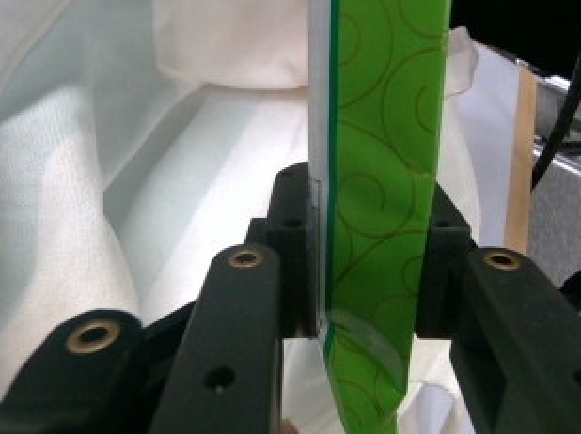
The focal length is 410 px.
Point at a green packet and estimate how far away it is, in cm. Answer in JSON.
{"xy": [376, 23], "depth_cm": 6.9}
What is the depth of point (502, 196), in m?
0.334
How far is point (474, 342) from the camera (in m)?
0.077
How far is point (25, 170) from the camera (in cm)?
15.0
